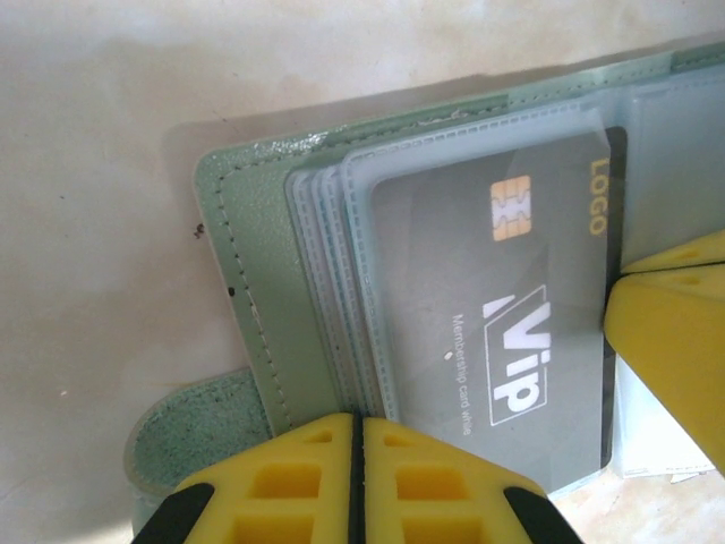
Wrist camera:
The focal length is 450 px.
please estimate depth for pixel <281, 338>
~8.0 cm.

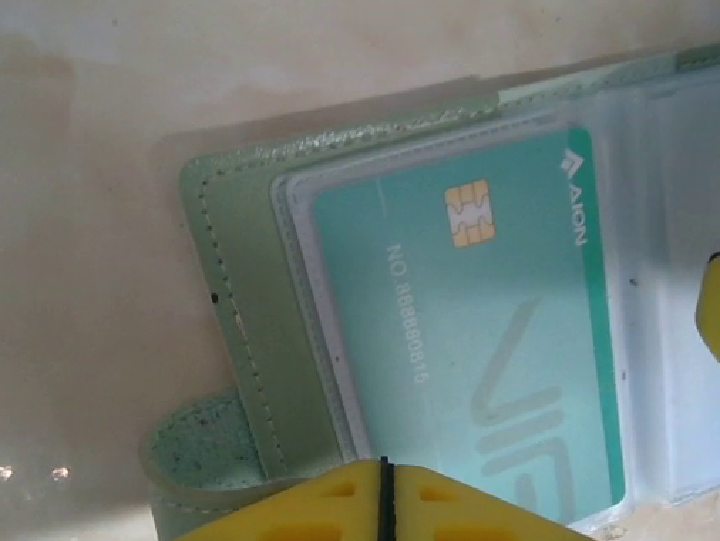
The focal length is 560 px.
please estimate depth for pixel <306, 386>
~10.3 cm.

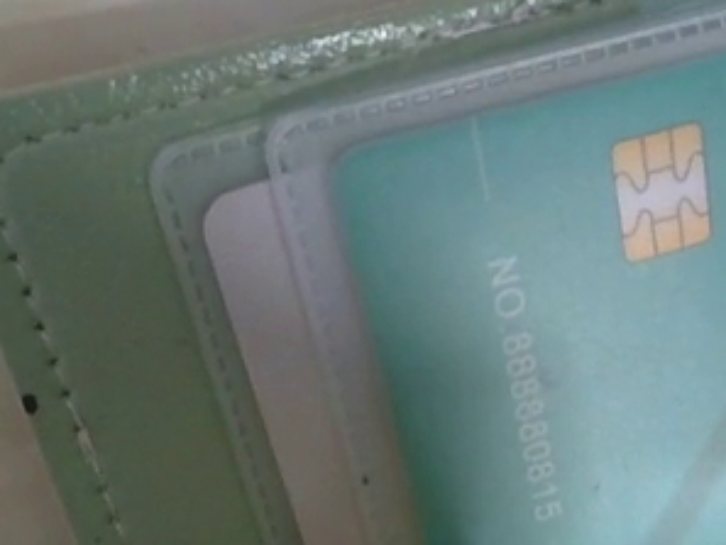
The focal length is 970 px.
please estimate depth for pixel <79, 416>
~7.9 cm.

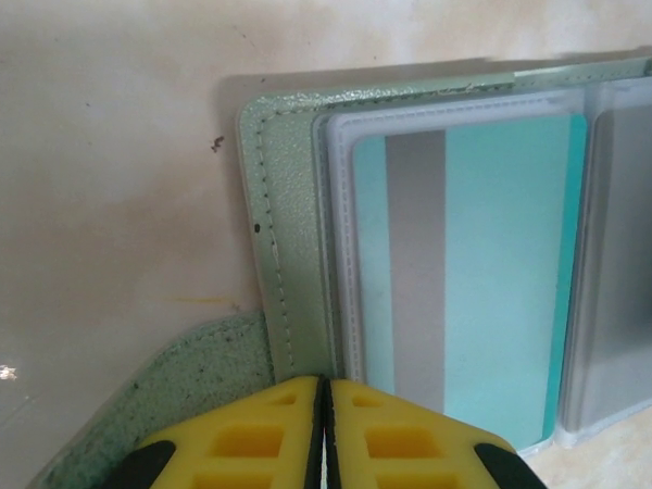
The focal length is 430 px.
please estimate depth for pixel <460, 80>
~9.0 cm.

